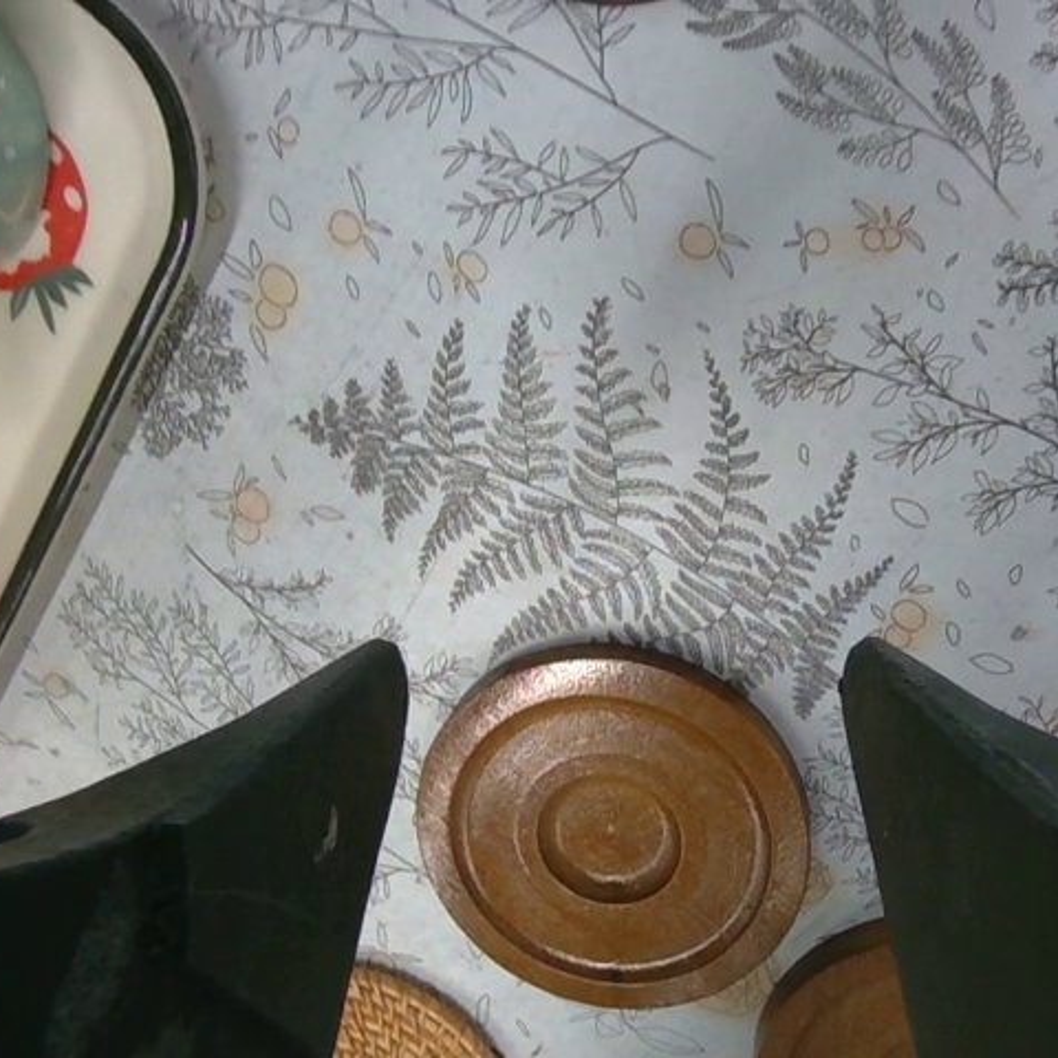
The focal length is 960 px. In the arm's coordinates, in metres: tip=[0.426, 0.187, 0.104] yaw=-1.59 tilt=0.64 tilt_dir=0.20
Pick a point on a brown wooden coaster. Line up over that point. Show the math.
Brown wooden coaster: pixel (609, 787)
Spot straight below the gripper: (689, 515)
Gap right in the image ≈ -0.021 m
Gap up in the image ≈ -0.076 m
Image right, in the arm's axes = (cos(yaw), sin(yaw)) = (cos(-1.59), sin(-1.59)) = (-0.019, -1.000)
Image up, in the arm's axes = (-sin(yaw), cos(yaw)) = (1.000, -0.019)
Move = gap right × image right + gap up × image up = -0.021 × (-0.019, -1.000) + (-0.076) × (1.000, -0.019) = (-0.076, 0.022) m
Goal = tip + move = (0.426, 0.187) + (-0.076, 0.022) = (0.350, 0.209) m
Length of the move = √((-0.076)² + 0.022²) = 0.079 m
Lined up before moving (within 0.02 m)? 0.079 ≥ 0.02, so no
